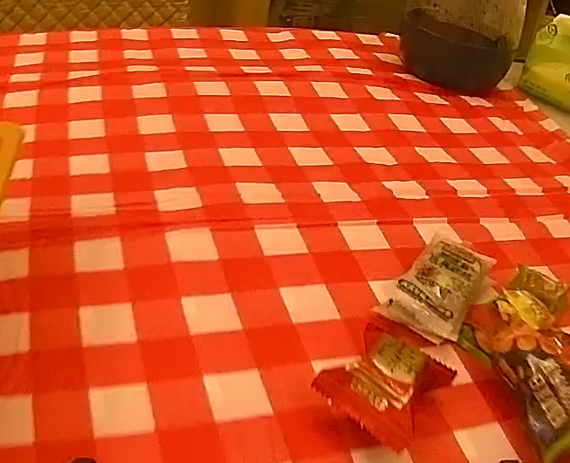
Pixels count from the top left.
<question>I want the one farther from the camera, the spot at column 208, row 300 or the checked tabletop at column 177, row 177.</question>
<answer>the checked tabletop at column 177, row 177</answer>
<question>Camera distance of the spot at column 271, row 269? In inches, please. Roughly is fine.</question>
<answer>15 in</answer>
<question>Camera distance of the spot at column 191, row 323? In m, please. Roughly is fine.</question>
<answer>0.33 m</answer>
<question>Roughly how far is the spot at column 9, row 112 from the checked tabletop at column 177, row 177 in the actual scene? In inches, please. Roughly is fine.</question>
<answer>7 in</answer>
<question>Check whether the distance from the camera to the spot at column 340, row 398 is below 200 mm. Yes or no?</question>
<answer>no</answer>
